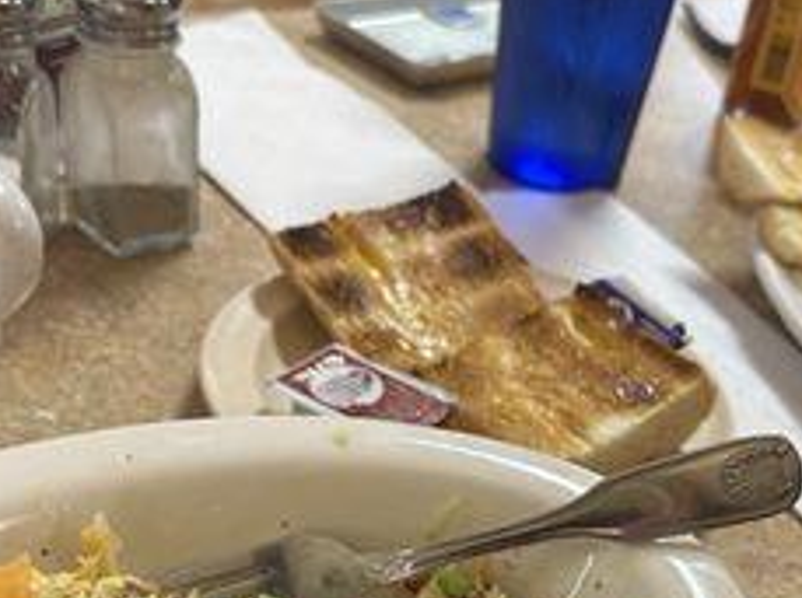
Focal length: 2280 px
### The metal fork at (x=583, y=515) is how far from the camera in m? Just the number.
0.536

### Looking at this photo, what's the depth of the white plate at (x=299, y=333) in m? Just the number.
0.663

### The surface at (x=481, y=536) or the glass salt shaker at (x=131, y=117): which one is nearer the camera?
surface at (x=481, y=536)

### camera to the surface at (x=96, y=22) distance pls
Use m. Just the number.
0.648

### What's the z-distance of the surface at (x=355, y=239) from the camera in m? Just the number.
0.690

